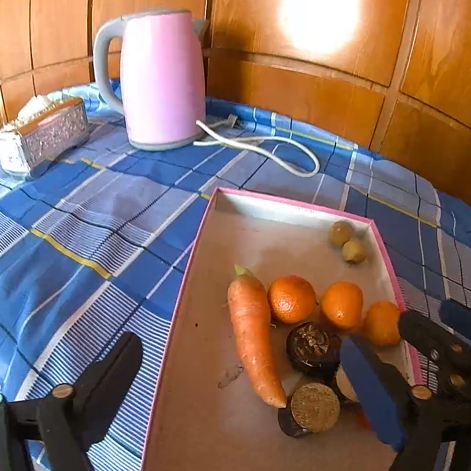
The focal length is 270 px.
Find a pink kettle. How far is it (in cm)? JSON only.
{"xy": [160, 104], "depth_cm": 36.0}
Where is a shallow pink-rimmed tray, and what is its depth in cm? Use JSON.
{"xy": [220, 461], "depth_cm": 13.8}
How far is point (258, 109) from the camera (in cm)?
49.2
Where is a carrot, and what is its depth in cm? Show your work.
Position in the image: (249, 308)
Opposite edges: (235, 341), (270, 334)
Apparent size = sqrt((270 - 235)**2 + (341 - 334)**2) = 36 px
Physical size ~ 2.4 cm
Depth = focal length * physical size / apparent size = 270 * 2.4 / 36 = 18.0 cm
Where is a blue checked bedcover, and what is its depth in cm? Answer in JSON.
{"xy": [40, 270], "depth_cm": 22.2}
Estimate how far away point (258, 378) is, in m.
0.165
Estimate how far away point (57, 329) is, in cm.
18.0
